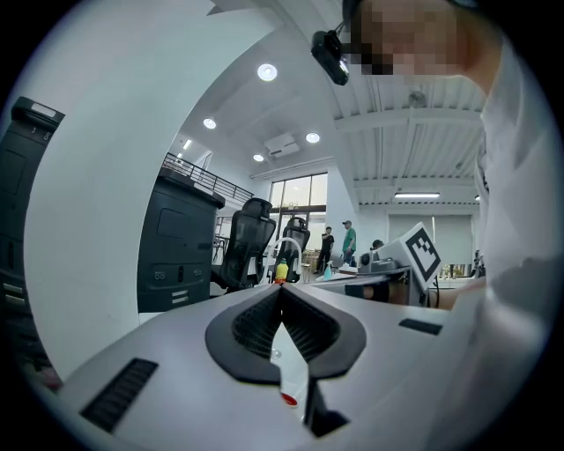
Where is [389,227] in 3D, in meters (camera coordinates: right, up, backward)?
(3.657, -0.169, -3.721)

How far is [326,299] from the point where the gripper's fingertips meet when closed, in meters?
0.043

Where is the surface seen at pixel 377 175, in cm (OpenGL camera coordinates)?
(232.1, 113.1, -267.8)

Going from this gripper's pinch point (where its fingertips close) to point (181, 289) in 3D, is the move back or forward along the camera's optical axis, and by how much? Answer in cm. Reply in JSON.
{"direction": "forward", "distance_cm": 43.7}

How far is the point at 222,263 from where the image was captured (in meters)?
0.992

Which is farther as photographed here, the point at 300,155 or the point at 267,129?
the point at 300,155

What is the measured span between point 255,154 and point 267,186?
2.067 m

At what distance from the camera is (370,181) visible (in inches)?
115.50

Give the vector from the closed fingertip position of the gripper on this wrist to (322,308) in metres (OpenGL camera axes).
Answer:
(0.015, 0.006, 0.046)

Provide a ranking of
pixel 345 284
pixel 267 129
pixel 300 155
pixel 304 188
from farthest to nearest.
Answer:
pixel 304 188 → pixel 300 155 → pixel 267 129 → pixel 345 284

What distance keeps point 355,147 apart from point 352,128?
2.236ft

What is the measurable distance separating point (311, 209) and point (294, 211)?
0.891 meters

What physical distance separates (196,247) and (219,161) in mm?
6437

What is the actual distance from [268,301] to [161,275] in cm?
68.0

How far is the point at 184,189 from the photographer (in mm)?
559

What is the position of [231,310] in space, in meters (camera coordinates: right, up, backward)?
(-0.027, -0.048, -0.063)

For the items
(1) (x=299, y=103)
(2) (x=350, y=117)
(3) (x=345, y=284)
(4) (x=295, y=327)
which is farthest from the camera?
(1) (x=299, y=103)

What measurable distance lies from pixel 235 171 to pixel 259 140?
2.301m

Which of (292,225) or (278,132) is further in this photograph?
(278,132)

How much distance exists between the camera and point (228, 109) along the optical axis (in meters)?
3.455

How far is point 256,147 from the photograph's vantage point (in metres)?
5.288

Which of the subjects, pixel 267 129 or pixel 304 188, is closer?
pixel 267 129

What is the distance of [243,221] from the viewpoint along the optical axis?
1.024 m

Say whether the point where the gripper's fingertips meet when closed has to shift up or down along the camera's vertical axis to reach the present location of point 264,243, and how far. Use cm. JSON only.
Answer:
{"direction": "down", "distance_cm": 14.7}

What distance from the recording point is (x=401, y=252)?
0.373 ft

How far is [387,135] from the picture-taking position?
1.563m

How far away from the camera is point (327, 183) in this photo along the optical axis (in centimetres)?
553.0
